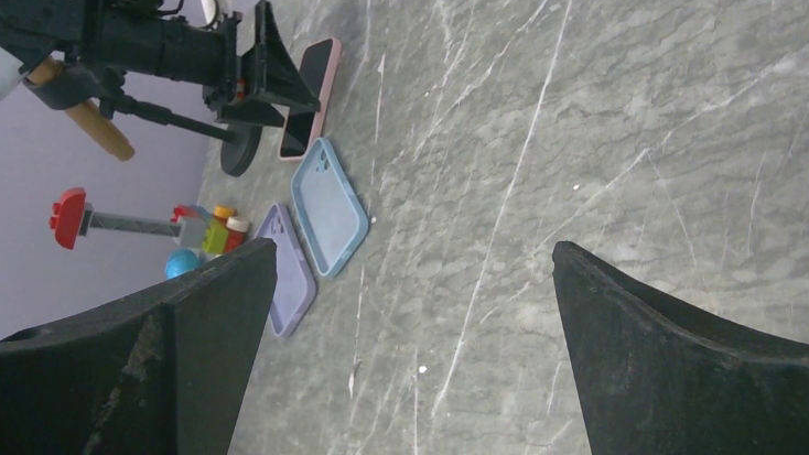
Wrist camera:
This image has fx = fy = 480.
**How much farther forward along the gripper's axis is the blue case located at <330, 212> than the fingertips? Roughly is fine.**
213 mm

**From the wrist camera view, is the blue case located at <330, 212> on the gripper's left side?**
yep

